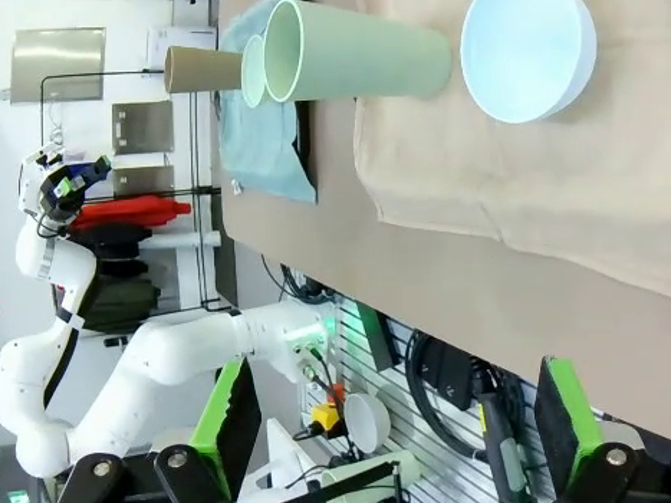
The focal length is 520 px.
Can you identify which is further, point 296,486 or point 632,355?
point 296,486

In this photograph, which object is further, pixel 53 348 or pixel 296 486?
pixel 296 486

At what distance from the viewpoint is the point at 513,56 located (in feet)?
1.139

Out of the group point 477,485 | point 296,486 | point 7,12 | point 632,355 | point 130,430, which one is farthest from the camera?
point 7,12

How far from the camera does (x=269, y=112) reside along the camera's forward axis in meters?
0.864

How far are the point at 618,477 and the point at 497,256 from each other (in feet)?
1.255

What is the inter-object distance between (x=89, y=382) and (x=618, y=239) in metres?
4.370

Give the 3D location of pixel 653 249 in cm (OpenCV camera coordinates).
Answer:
(21.6, 0.0, 31.1)

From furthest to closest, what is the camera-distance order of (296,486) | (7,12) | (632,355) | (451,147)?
1. (7,12)
2. (296,486)
3. (451,147)
4. (632,355)

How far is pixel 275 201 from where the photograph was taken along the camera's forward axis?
0.910m

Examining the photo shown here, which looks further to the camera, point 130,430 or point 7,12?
point 7,12

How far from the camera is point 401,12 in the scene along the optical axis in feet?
1.694

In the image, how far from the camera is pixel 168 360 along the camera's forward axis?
0.915 meters

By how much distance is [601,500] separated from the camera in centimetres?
7.9

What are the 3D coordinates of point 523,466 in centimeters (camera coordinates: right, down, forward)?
(24.1, 28.6, 61.6)

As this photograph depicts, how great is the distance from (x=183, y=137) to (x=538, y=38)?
4107 mm

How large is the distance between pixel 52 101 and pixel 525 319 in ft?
13.263

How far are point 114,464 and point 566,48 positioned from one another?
350 mm

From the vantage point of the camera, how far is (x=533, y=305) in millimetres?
419

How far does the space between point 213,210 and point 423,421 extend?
12.168ft

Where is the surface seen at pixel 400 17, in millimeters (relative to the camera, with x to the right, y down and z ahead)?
(66, -250, 517)

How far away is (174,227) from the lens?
13.603ft

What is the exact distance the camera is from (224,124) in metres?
1.071
